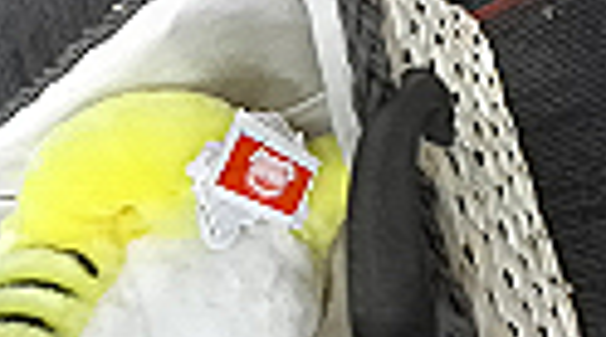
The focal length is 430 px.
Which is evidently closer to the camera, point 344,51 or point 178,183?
point 344,51

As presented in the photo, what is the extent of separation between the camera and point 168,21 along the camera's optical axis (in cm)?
17.7

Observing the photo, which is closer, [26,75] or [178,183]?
[178,183]

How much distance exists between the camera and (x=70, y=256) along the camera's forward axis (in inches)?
7.29

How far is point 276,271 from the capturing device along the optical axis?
22.9 centimetres

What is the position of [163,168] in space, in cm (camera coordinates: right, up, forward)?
(-6.2, 0.0, 19.1)

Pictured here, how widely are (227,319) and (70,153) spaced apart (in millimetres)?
105

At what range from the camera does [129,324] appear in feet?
0.592

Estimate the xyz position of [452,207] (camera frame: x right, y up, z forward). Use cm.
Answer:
(5.0, -1.3, 14.3)

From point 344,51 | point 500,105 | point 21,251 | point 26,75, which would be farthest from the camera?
point 26,75

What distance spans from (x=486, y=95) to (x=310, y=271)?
0.137 m

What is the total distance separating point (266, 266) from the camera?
225mm

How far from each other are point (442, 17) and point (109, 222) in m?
0.182

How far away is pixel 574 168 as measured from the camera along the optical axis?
23.8 centimetres

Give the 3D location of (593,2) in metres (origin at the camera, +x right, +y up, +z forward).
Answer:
(0.157, 0.089, 0.232)

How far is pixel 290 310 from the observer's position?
9.10 inches

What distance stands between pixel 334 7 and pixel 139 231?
0.134m

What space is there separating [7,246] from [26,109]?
0.078m

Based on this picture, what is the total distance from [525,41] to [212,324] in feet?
0.767

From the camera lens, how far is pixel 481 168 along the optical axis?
182 mm

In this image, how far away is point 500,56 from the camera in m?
0.260

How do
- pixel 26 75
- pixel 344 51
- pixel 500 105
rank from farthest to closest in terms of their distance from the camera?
pixel 26 75 > pixel 500 105 > pixel 344 51
